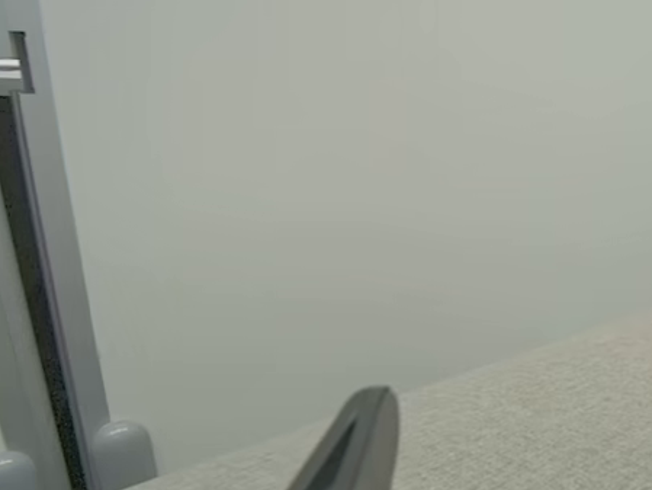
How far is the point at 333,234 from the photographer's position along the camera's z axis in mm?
649

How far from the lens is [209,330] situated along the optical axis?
2.022ft

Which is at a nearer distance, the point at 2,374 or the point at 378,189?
the point at 2,374

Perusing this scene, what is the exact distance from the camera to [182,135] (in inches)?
22.65

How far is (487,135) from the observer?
0.71 metres

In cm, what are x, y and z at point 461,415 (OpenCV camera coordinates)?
(5.7, 7.5, 31.1)

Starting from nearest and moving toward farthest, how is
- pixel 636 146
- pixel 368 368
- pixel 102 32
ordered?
pixel 102 32, pixel 368 368, pixel 636 146

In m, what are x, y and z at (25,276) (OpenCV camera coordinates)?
(-0.193, 0.025, 0.555)

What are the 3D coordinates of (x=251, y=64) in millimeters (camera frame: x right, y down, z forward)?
(-49, -130, 588)

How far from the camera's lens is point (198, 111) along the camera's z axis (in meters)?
0.58

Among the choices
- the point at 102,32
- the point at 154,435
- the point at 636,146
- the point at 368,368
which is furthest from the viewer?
the point at 636,146

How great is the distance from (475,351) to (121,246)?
363mm

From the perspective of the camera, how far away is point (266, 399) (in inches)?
25.75

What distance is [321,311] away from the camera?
66.2cm

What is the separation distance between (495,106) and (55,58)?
0.36 m

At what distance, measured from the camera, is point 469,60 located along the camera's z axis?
2.218 feet

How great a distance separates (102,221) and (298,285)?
0.514 ft

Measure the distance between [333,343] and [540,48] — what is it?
35.5 cm

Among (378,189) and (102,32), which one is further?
(378,189)

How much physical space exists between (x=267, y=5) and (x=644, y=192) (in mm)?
504

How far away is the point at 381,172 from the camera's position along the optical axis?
65.9 centimetres

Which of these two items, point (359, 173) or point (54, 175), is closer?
point (54, 175)

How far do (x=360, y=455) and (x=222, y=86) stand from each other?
1.700 feet
